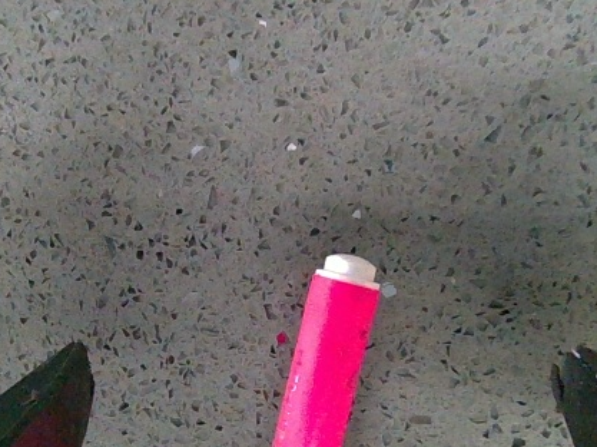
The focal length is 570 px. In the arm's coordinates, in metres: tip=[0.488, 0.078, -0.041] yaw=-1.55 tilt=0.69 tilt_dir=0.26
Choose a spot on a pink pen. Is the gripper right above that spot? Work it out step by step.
Pink pen: pixel (342, 300)
Going straight down, the gripper lands at: (326, 353)
Gap right in the picture ≈ 0.004 m
Gap up in the picture ≈ 0.012 m
Picture right, in the arm's axes = (cos(yaw), sin(yaw)) = (cos(-1.55), sin(-1.55)) = (0.021, -1.000)
Picture up, in the arm's axes = (-sin(yaw), cos(yaw)) = (1.000, 0.021)
Move = gap right · picture right + gap up · picture up = 0.004 · (0.021, -1.000) + 0.012 · (1.000, 0.021) = (0.012, -0.004) m
Target = tip + move = (0.488, 0.078) + (0.012, -0.004) = (0.500, 0.074) m
Distance to move = √(0.012² + (-0.004)²) = 0.013 m
Lined up (within 0.02 m)? 0.013 < 0.02, so yes
